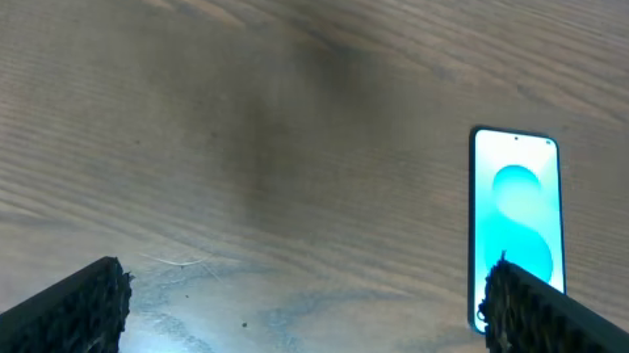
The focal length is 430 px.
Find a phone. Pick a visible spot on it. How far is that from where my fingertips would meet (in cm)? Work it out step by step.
Where the fingertips would meet: at (306, 284), depth ≈ 9.5 cm
Phone: at (515, 226), depth ≈ 33.8 cm
Ahead = object depth - fingertip depth = 33.8 - 9.5 = 24.3 cm
Right of the fingertips ≈ 16.4 cm
Down from the fingertips ≈ 4.1 cm
Total distance = sqrt(ahead^2 + right^2 + down^2) = sqrt(24.3^2 + 16.4^2 + 4.1^2) = 29.6 cm
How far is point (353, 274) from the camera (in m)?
0.315
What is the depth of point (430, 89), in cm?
36.4
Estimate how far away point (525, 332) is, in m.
0.080
